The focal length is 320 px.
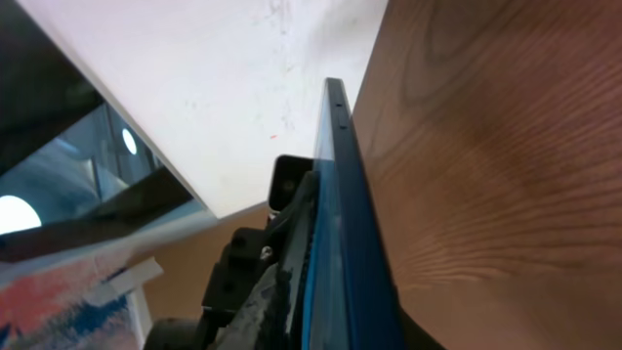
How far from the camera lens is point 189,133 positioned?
1.628 feet

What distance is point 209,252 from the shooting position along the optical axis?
2.757 feet

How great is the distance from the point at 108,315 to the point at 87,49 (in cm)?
70.2

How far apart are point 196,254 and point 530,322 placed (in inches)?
28.76

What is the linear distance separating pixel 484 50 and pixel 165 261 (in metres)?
0.832

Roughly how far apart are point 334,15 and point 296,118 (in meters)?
0.211

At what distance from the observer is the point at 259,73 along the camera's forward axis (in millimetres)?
438

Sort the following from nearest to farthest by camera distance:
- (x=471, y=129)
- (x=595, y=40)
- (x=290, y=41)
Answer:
1. (x=595, y=40)
2. (x=471, y=129)
3. (x=290, y=41)

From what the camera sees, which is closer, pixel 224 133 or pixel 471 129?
pixel 471 129

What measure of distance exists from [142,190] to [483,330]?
2.300 feet

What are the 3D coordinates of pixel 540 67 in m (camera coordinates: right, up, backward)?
(0.181, 0.084, -0.248)

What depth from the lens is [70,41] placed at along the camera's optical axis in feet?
0.989

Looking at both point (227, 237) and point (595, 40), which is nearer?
point (595, 40)

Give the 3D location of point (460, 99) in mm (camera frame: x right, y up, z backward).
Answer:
(161, 82, -341)

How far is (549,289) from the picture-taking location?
0.316m

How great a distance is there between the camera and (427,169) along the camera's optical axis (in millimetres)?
450

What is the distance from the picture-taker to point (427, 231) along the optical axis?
51.1 cm

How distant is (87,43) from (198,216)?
2.032 feet

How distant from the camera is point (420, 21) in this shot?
356 millimetres

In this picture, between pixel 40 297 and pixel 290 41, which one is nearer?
pixel 290 41

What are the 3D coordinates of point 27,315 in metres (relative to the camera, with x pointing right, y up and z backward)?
(-0.675, -0.334, -0.743)

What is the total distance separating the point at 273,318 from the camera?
0.069 metres

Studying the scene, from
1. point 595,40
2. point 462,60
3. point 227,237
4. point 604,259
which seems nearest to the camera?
point 595,40
